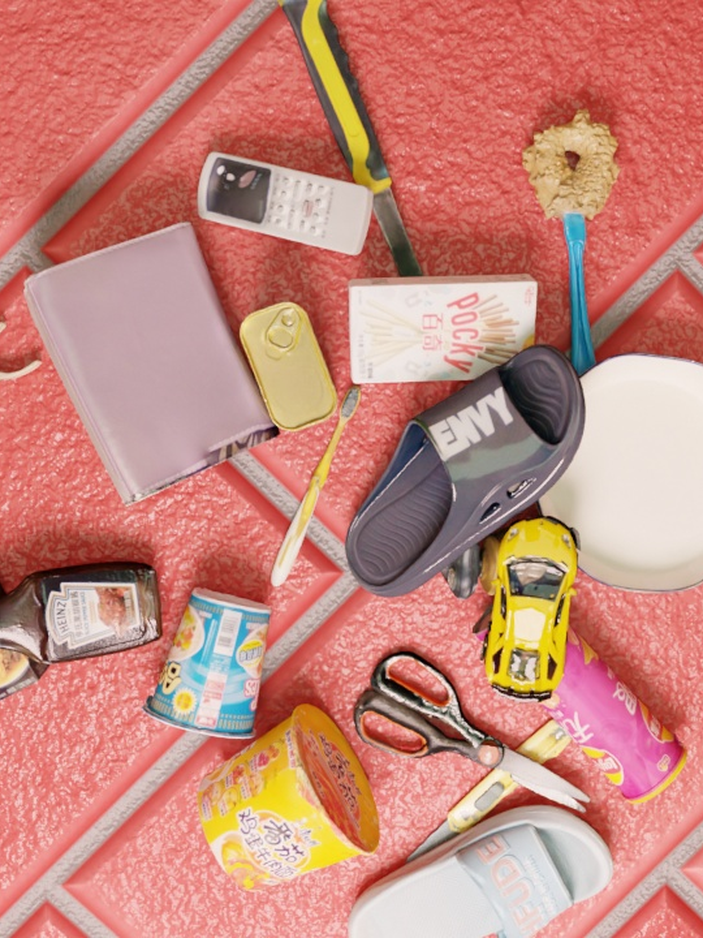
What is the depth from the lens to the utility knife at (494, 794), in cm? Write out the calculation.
Edges: (407, 860), (563, 729)
True span parallel to the image plane ≈ 18.6 cm
Apparent span = √((563 - 407)² + (860 - 729)²) = 204 px
Focal length ≈ 1190 px
Distance from the camera = focal length · true span / apparent span = 1190 · 18.6 / 204 = 108.5 cm
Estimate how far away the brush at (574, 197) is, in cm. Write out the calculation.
Edges: (537, 132), (594, 364)
True span parallel to the image plane ≈ 20.7 cm
Apparent span = √((594 - 537)² + (364 - 132)²) = 239 px
Distance from the camera = focal length · true span / apparent span = 1190 · 20.7 / 239 = 103.1 cm
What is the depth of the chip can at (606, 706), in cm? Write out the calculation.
Edges: (565, 650), (681, 771)
True span parallel to the image plane ≈ 14.8 cm
Apparent span = √((681 - 565)² + (771 - 650)²) = 168 px
Distance from the camera = focal length · true span / apparent span = 1190 · 14.8 / 168 = 104.8 cm
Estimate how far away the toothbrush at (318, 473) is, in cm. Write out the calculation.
Edges: (359, 386), (274, 585)
True span parallel to the image plane ≈ 19.0 cm
Apparent span = √((359 - 274)² + (585 - 386)²) = 216 px
Distance from the camera = focal length · true span / apparent span = 1190 · 19.0 / 216 = 104.7 cm
